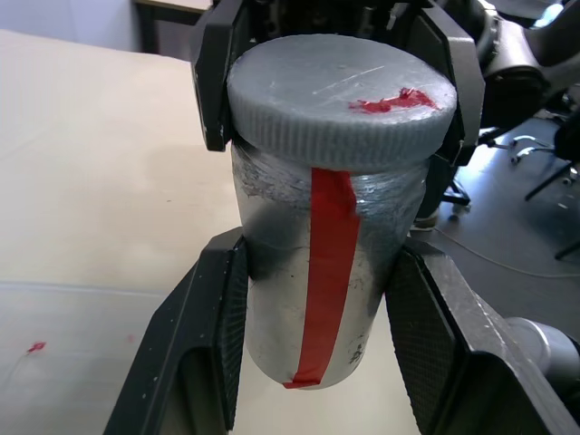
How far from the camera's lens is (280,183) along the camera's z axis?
6.9 cm

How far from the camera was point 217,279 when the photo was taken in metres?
0.071

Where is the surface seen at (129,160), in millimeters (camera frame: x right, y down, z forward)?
(-145, -51, 322)

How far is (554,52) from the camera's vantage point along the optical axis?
25.3 cm

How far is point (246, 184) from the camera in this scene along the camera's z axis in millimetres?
75

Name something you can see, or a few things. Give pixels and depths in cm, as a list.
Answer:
- lid [340, 95]: 6.7 cm

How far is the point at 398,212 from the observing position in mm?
72

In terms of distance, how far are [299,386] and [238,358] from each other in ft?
0.125

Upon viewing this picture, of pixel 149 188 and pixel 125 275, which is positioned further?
pixel 149 188

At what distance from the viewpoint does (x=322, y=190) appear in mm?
67

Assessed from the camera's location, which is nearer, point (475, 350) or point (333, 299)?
point (475, 350)

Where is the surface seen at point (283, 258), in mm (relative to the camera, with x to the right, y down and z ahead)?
(-2, 9, 78)

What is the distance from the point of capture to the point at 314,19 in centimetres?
11.2

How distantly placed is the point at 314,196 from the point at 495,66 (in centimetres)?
26.1

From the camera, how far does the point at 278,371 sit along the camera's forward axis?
0.339 ft

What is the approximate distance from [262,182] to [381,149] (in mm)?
24

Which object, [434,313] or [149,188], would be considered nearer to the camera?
[434,313]
